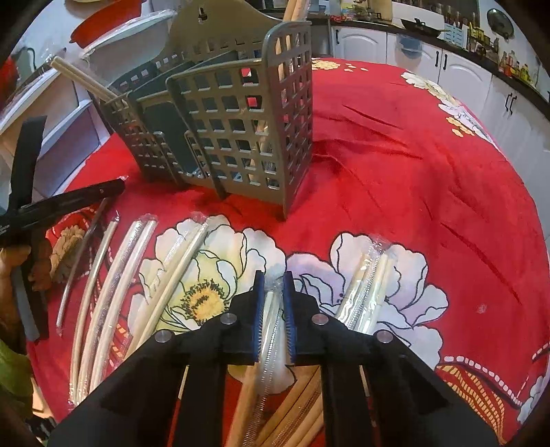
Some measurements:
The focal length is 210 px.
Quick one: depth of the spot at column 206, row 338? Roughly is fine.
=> About 7 centimeters.
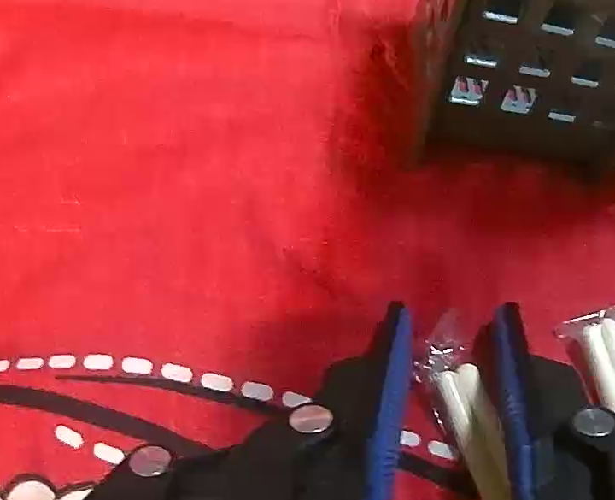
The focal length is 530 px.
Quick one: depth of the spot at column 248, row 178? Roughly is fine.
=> About 13 centimeters.
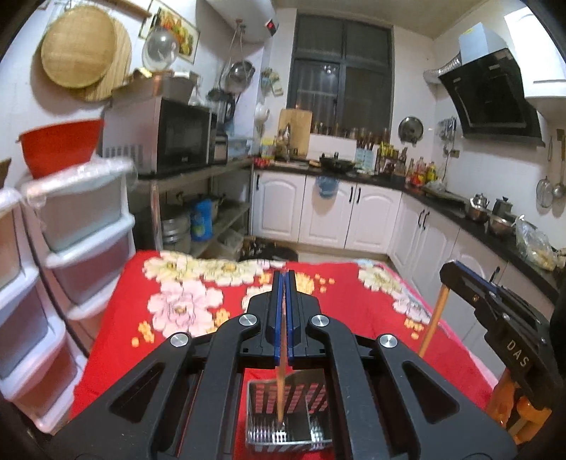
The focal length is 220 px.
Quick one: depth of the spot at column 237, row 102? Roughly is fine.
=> About 173 centimeters.
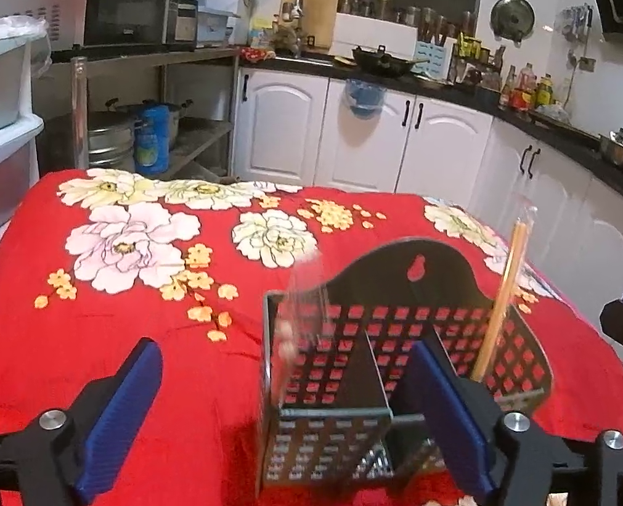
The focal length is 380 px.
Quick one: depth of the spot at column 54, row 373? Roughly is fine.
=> About 25 centimeters.
